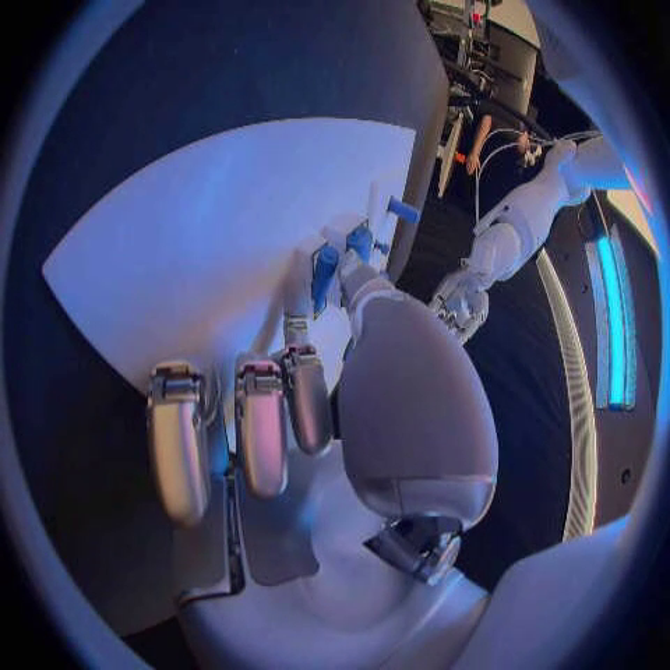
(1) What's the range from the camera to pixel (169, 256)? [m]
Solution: 0.057 m
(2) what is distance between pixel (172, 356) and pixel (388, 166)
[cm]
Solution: 25.7 cm
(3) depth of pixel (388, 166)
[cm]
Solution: 18.8 cm
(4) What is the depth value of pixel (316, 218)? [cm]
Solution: 12.8 cm
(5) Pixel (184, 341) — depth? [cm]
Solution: 7.7 cm
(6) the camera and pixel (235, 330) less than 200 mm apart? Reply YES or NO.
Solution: YES
